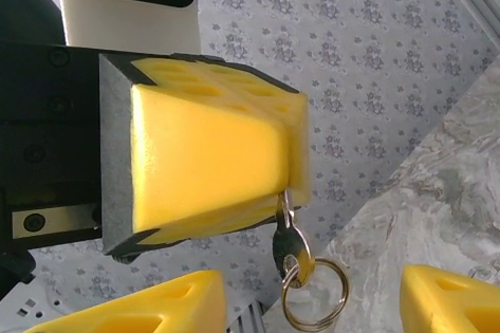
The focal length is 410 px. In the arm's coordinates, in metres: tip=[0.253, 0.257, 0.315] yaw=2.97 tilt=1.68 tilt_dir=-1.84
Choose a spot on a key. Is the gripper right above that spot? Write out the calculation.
Key: pixel (288, 244)
Where the gripper would land: (312, 286)
Offset right in the image ~ 0.003 m
Offset up in the image ~ 0.002 m
Image right, in the arm's axes = (cos(yaw), sin(yaw)) = (cos(2.97), sin(2.97)) = (-0.985, 0.171)
Image up, in the arm's axes = (-sin(yaw), cos(yaw)) = (-0.171, -0.985)
Move = offset right * image right + offset up * image up = 0.003 * (-0.985, 0.171) + 0.002 * (-0.171, -0.985) = (-0.003, -0.001) m
Goal = tip + move = (0.253, 0.257) + (-0.003, -0.001) = (0.250, 0.256) m
Distance to move = sqrt((-0.003)**2 + (-0.001)**2) = 0.003 m
Lined up (within 0.02 m)? 0.003 < 0.02, so yes
